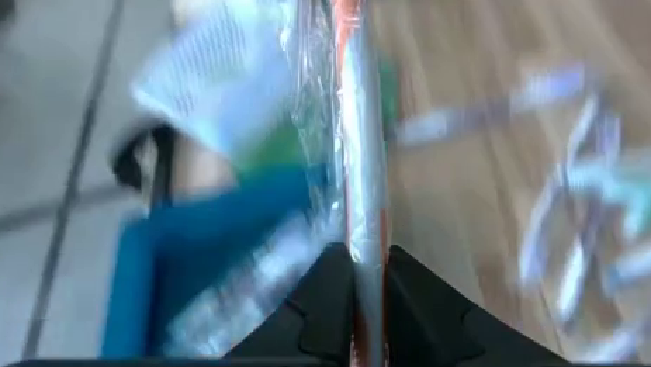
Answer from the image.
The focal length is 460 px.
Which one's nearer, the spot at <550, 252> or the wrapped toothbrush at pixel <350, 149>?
The wrapped toothbrush at pixel <350, 149>
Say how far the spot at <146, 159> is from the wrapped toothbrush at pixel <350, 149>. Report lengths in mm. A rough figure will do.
533 mm
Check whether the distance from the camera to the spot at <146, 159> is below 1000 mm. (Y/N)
Y
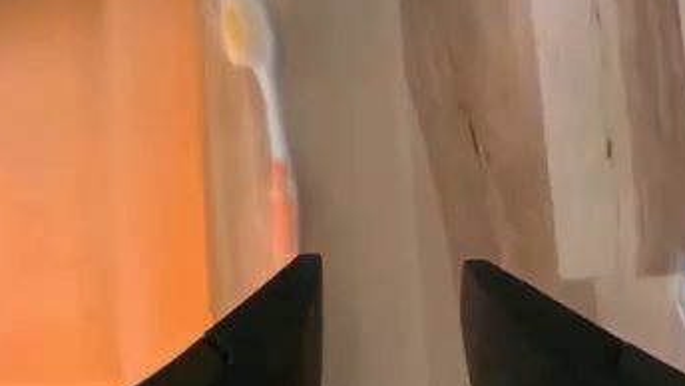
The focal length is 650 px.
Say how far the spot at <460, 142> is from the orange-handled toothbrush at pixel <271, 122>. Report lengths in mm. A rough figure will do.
70 mm
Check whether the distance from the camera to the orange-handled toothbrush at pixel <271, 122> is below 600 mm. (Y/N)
Y
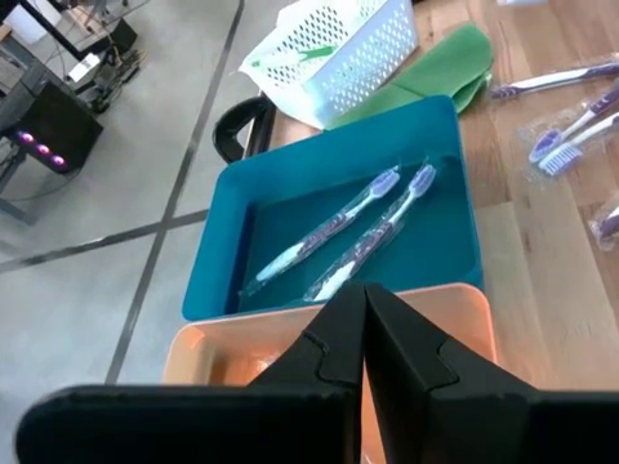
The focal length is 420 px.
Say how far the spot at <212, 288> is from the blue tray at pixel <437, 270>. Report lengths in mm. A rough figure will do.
213 mm
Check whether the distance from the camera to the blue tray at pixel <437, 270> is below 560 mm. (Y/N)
Y
